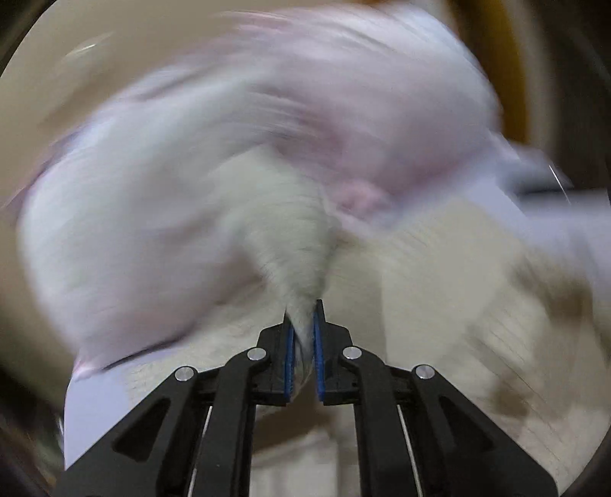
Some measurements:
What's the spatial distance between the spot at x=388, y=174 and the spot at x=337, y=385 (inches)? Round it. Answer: 13 in.
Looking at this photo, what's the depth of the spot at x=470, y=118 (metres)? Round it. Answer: 0.33 m.
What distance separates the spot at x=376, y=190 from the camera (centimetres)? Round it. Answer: 32 cm.
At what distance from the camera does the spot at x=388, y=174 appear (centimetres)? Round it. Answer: 32 cm.
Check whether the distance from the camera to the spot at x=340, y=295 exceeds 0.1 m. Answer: Yep.
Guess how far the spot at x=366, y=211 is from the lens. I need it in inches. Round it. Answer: 12 in.
